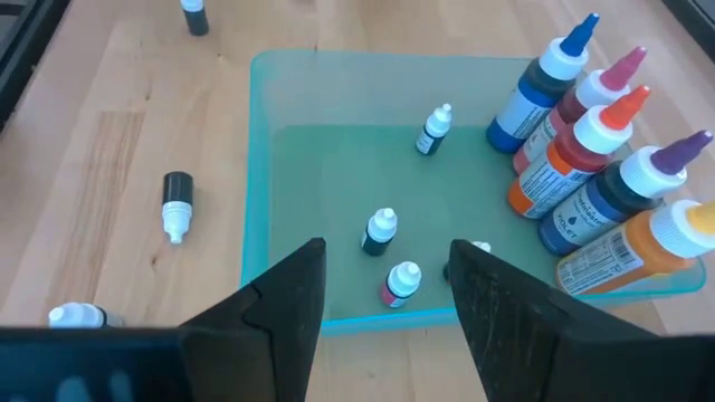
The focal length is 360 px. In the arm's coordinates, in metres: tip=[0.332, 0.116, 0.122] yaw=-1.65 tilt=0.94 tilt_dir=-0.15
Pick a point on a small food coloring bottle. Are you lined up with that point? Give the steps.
Small food coloring bottle: at (381, 229)
Going straight down, the gripper lands at: (362, 325)
Offset right in the image ≈ 0.014 m
Offset up in the image ≈ 0.062 m
Image right, in the arm's axes = (cos(yaw), sin(yaw)) = (cos(-1.65), sin(-1.65)) = (-0.079, -0.997)
Image up, in the arm's axes = (-sin(yaw), cos(yaw)) = (0.997, -0.079)
Move = offset right · image right + offset up · image up = 0.014 · (-0.079, -0.997) + 0.062 · (0.997, -0.079) = (0.061, -0.019) m
New position = tip + move = (0.332, 0.116) + (0.061, -0.019) = (0.393, 0.097) m
Distance to move = √(0.061² + (-0.019)²) = 0.064 m
Lined up (within 0.02 m)? 0.064 ≥ 0.02, so no
